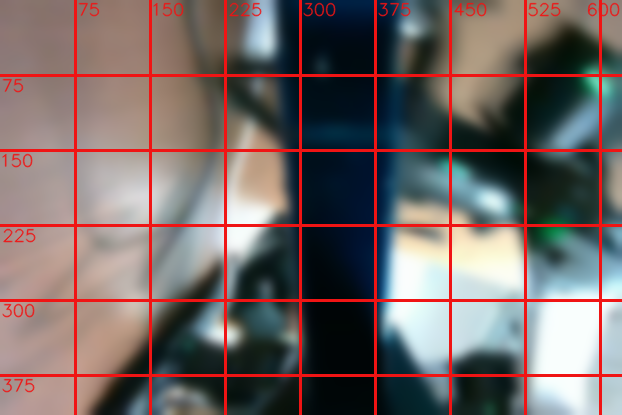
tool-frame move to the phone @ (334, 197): left: 0.1 inches / up: 2.0 inches / back: 1.0 inches
